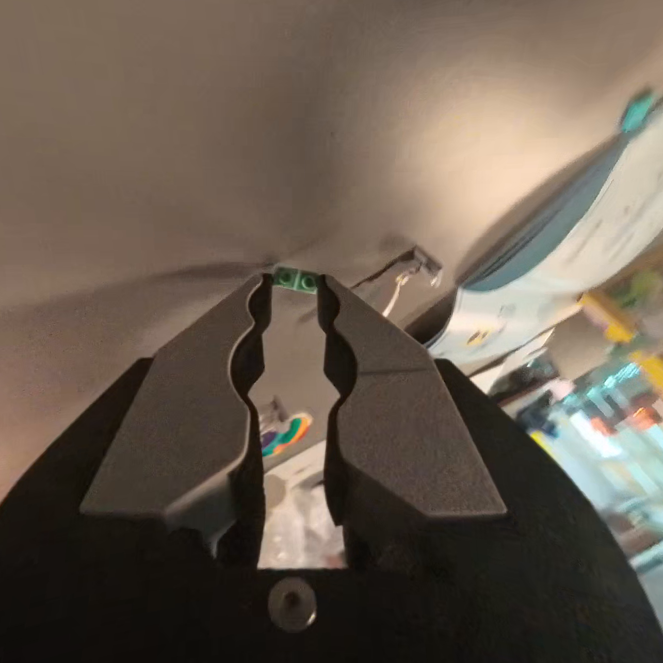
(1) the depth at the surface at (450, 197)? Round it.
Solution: 0.18 m
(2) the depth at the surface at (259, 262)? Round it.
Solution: 0.15 m
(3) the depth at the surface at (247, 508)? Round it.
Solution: 0.08 m
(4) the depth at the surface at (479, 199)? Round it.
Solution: 0.19 m
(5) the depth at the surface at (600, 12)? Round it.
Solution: 0.13 m
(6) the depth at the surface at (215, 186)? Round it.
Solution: 0.11 m
